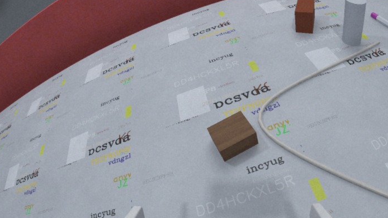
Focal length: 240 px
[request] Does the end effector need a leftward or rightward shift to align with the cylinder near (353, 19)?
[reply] right
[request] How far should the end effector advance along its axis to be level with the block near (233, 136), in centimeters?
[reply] 12cm
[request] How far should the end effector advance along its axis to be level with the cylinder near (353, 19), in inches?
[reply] 8in
